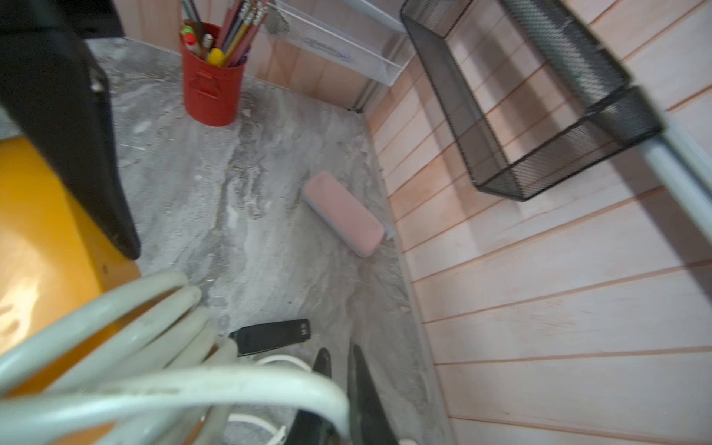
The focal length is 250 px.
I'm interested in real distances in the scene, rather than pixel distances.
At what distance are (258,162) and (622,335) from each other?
0.557 meters

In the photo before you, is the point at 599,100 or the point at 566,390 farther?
the point at 566,390

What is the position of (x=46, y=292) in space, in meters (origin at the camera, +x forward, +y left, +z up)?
(0.071, 0.085, -0.019)

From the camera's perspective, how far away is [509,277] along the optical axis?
1.286 feet

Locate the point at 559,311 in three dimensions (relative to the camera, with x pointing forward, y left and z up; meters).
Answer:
(0.335, -0.294, -0.116)

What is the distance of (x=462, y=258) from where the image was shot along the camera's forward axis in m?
0.461

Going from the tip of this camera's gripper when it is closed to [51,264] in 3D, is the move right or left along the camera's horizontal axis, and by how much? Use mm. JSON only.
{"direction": "left", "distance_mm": 86}

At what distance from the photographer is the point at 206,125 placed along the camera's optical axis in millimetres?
448

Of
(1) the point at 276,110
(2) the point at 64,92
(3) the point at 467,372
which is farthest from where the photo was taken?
(1) the point at 276,110

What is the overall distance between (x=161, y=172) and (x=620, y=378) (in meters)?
0.643

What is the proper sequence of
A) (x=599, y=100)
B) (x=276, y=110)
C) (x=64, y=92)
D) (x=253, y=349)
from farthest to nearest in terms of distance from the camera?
(x=276, y=110), (x=253, y=349), (x=599, y=100), (x=64, y=92)

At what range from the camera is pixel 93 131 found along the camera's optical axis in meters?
0.075

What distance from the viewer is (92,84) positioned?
0.237 feet

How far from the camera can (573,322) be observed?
322mm

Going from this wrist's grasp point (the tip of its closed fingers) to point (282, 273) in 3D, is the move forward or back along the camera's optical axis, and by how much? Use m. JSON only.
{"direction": "forward", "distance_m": 0.295}

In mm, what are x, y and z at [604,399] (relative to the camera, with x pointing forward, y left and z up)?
(293, -310, -198)

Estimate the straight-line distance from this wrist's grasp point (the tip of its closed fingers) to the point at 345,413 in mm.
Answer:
33

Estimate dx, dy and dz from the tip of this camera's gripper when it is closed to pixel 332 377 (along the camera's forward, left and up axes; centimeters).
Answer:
(26.1, 1.4, -16.1)

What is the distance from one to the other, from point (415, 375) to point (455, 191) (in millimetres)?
316

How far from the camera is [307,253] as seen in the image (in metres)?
0.425

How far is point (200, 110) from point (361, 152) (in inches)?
13.48

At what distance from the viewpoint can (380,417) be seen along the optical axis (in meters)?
0.062

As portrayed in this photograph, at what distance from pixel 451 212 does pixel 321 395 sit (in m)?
0.483

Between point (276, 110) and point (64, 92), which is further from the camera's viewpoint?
point (276, 110)

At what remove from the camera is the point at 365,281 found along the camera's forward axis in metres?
0.450

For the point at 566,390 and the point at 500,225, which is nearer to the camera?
the point at 566,390

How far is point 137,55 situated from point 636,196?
76.9 cm
